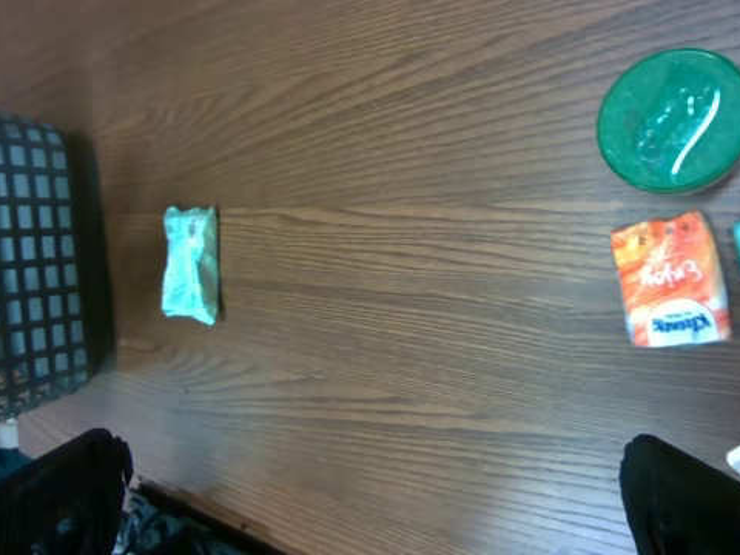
Which is the far one, the green-lidded jar or the green packet at x=191, y=279?
green packet
Sanity check: how long is the green packet at x=191, y=279 really? Use mm. Just the number.
114
What's the 3D distance the green-lidded jar at x=677, y=107 to the green packet at x=191, y=279? Use mm. Just the number.
464
